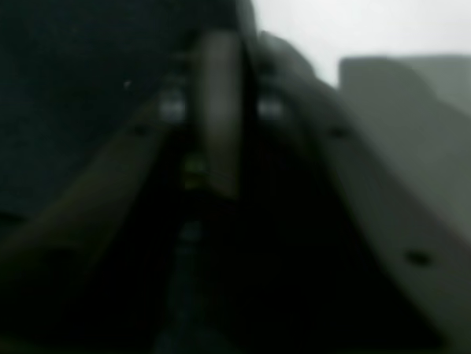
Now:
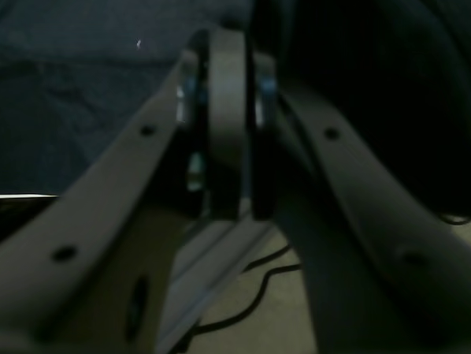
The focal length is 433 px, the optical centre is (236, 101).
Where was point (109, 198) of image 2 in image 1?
on the gripper
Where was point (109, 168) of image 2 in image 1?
on the gripper
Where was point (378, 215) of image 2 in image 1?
on the gripper
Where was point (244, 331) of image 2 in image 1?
out of view
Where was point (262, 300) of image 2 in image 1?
out of view
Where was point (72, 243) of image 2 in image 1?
on the gripper
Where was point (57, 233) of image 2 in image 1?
on the gripper
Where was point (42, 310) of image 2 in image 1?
on the gripper
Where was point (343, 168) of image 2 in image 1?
on the gripper
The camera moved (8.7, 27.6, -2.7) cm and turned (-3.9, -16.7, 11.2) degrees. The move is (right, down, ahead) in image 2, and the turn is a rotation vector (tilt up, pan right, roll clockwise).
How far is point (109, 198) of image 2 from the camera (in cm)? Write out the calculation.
Match in image 1: it moves with the camera, so can't triangulate
Depth by eye ≈ 6.7 cm
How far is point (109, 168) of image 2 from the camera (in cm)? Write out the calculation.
Match in image 1: it moves with the camera, so can't triangulate
Depth by eye ≈ 7.4 cm
